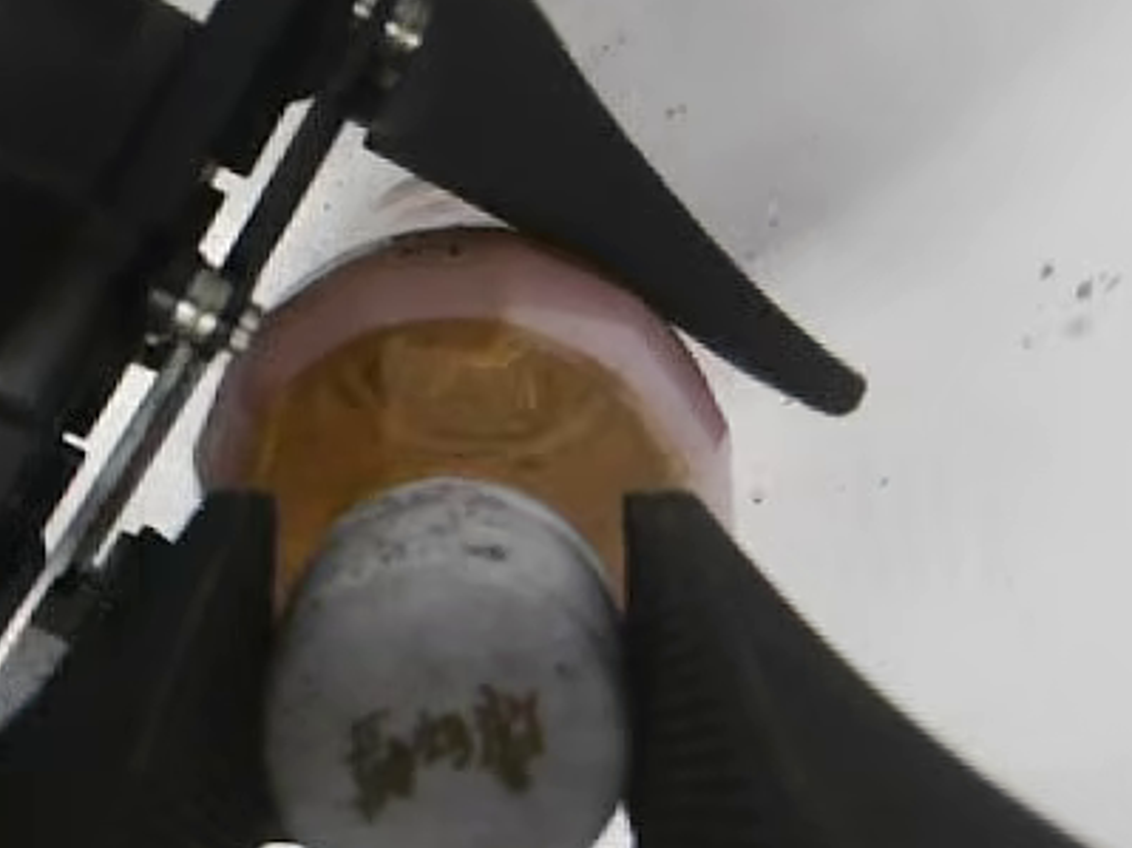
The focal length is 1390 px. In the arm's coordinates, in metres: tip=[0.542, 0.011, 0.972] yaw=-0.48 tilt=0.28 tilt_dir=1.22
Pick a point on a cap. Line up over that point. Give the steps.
Cap: at (441, 735)
Spot straight below the gripper: (456, 604)
Error right in the image ≈ -0.001 m
Error up in the image ≈ -0.003 m
Image right, in the arm's axes = (cos(yaw), sin(yaw)) = (cos(-0.48), sin(-0.48)) = (0.887, -0.462)
Image up, in the arm's axes = (-sin(yaw), cos(yaw)) = (0.462, 0.887)
Move = error right × image right + error up × image up = -0.001 × (0.887, -0.462) + (-0.003) × (0.462, 0.887) = (-0.002, -0.002) m
Goal = tip + move = (0.542, 0.011) + (-0.002, -0.002) = (0.540, 0.009) m
Length of the move = √((-0.002)² + (-0.002)²) = 0.003 m
Lined up before the move (within 0.02 m)? 0.003 < 0.02, so yes
